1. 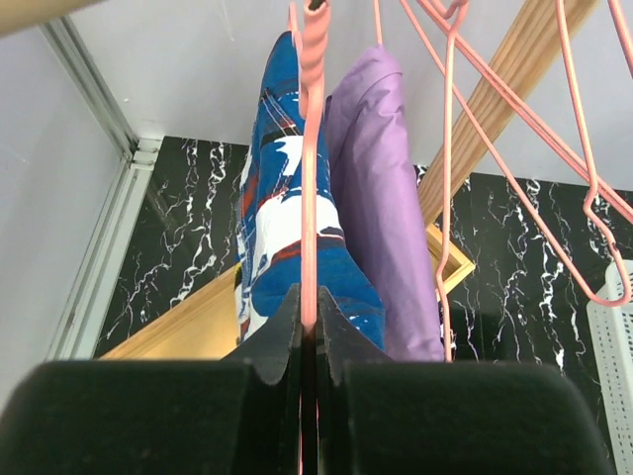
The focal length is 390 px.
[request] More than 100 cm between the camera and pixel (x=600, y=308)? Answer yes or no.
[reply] No
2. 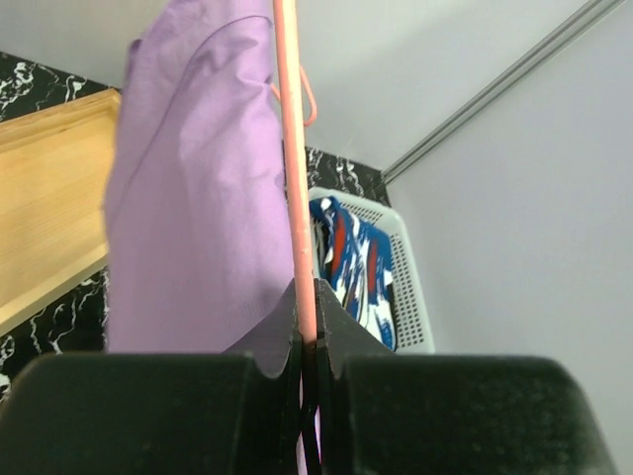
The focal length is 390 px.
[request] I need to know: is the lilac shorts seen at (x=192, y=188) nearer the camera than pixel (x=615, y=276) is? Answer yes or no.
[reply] Yes
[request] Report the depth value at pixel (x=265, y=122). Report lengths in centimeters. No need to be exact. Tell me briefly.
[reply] 17 cm, roughly.
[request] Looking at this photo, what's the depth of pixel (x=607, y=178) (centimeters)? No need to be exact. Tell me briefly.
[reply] Approximately 67 cm.
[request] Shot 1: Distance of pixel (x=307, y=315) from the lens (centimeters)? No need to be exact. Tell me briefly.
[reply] Close to 11 cm.
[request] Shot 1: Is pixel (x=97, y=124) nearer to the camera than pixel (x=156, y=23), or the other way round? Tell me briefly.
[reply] Pixel (x=156, y=23) is closest.
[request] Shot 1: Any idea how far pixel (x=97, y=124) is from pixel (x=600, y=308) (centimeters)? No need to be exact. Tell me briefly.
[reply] approx 87 cm
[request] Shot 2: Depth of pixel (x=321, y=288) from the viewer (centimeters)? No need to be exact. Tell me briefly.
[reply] About 13 cm.
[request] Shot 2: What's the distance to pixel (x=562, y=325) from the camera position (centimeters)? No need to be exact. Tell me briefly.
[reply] It's roughly 70 cm from the lens.
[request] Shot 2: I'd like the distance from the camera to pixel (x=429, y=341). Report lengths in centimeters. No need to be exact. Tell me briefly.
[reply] Looks like 75 cm.
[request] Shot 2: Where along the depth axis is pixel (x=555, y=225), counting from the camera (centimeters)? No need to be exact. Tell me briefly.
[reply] That's 74 cm.
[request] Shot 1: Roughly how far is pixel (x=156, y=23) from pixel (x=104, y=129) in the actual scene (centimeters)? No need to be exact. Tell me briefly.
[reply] Estimated: 24 cm.
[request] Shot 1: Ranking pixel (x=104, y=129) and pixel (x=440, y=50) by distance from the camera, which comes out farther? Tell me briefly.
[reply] pixel (x=104, y=129)
